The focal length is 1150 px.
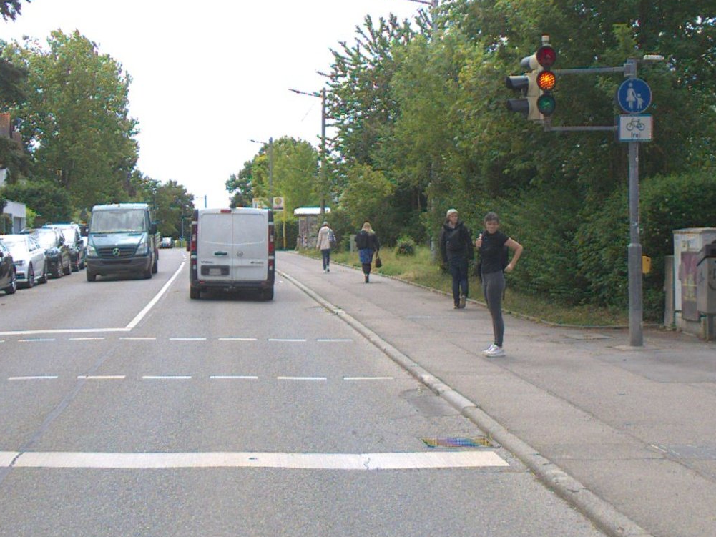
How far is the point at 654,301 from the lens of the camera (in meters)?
17.5

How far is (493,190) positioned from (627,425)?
18.1 metres

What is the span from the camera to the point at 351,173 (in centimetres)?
5354

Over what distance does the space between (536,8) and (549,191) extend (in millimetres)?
4992

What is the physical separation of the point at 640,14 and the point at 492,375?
8.97 metres

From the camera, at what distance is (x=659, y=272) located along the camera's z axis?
17654 mm

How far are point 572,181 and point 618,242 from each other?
6101 millimetres

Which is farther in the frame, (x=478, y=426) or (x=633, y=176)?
(x=633, y=176)

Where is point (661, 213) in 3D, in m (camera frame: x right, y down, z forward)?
(4.34, -0.76, 16.85)

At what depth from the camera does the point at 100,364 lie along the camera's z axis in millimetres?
12996

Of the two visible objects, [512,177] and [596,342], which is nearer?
[596,342]

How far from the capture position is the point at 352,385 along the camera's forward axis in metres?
11.6

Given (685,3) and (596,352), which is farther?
(685,3)

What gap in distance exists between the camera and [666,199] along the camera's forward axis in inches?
661

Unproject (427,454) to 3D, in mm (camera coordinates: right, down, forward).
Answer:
(469, 1209, 7981)

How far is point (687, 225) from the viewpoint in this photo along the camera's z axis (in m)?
17.0

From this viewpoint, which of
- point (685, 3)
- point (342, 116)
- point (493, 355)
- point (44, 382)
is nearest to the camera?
point (44, 382)

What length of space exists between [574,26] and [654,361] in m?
8.03

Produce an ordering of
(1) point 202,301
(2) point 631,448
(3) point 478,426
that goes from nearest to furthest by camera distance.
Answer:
(2) point 631,448, (3) point 478,426, (1) point 202,301

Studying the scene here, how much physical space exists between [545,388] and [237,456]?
4.06 metres

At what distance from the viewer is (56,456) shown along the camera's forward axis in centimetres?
775

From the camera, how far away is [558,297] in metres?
21.9

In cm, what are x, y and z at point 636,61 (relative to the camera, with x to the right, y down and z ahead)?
(404, -287, 1698)
